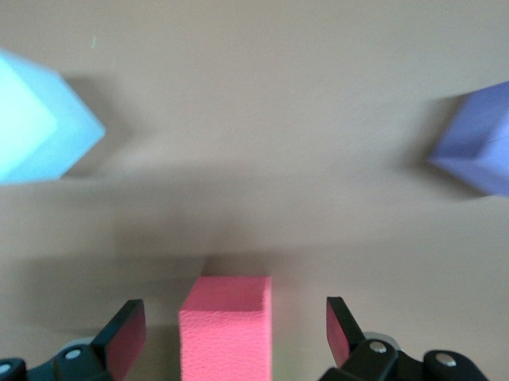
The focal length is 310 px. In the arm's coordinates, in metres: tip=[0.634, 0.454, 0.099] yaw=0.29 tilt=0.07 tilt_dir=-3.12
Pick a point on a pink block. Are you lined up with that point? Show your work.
Pink block: at (225, 315)
Where the gripper would land: (250, 251)
Offset right in the picture ≈ -0.010 m
Offset up in the picture ≈ -0.021 m
Picture right, in the arm's axes = (cos(yaw), sin(yaw)) = (cos(0.29), sin(0.29)) = (0.958, 0.286)
Picture up, in the arm's axes = (-sin(yaw), cos(yaw)) = (-0.286, 0.958)
Move = offset right · picture right + offset up · picture up = -0.010 · (0.958, 0.286) + (-0.021) · (-0.286, 0.958) = (-0.004, -0.023) m
Target = tip + move = (0.634, 0.454) + (-0.004, -0.023) = (0.630, 0.431) m
Length of the move = √((-0.004)² + (-0.023)²) = 0.023 m
Lined up (within 0.02 m)? 0.023 ≥ 0.02, so no
